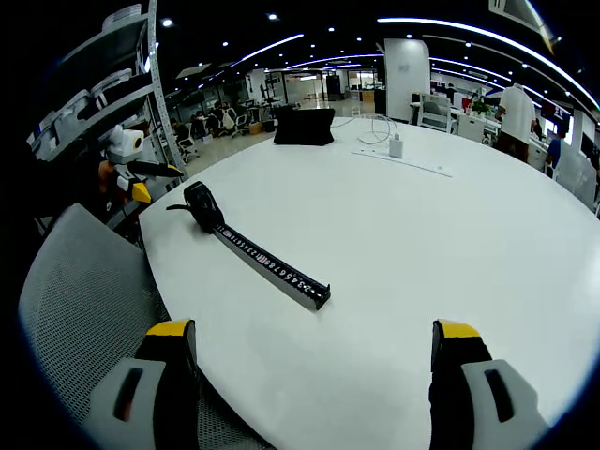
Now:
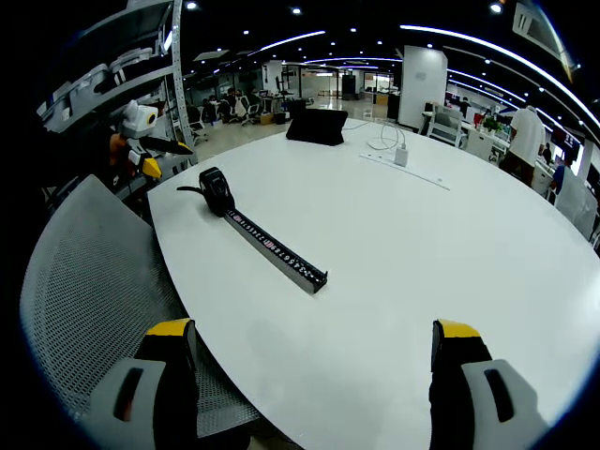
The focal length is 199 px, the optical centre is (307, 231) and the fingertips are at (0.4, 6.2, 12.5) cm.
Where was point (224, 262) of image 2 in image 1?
[216, 283]
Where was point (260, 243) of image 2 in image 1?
[252, 258]
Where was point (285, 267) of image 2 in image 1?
[282, 284]
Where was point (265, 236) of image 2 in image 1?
[258, 250]
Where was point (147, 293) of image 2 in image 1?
[140, 319]
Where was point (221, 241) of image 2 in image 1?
[213, 259]
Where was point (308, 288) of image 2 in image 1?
[310, 305]
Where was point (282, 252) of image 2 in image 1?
[277, 267]
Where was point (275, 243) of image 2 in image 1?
[268, 257]
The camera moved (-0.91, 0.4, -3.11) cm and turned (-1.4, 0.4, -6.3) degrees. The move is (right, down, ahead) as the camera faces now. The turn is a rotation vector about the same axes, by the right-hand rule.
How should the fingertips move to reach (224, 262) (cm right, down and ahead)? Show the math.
Same point in image 1: (216, 283)
Lens distortion: too large to triangulate
Depth ~ 28.1 cm
Right of the camera ~ -12.6 cm
Down from the camera ~ 4.8 cm
From the fingertips = (right, down, depth) - fingertips = (-12.6, 4.8, 28.1) - (0.4, 6.2, 12.5) = (-13.0, -1.4, 15.6) cm
Is that point where the fingertips would close? no
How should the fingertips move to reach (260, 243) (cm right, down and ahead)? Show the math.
Same point in image 1: (252, 258)
Lens distortion: small
Without the rotation = (252, 258) rotated by (1.4, -0.4, 6.3) degrees = (248, 247)
Disparity in x = 248 - 260 = -12 px
Pixels from centre = 248 - 307 = -59 px
Depth = (focal length * move right - pixels from centre * move ahead) / disparity = (199 * (-0.91) - (-59) * (-3.11)) / (-12) = (-181.09 - 183.49) / (-12) = -364.58 / (-12) = 30.4 cm
Right of the camera ~ -7.4 cm
Down from the camera ~ 1.9 cm
From the fingertips = (right, down, depth) - fingertips = (-7.4, 1.9, 30.4) - (0.4, 6.2, 12.5) = (-7.8, -4.3, 17.9) cm
Is that point where the fingertips would close? no
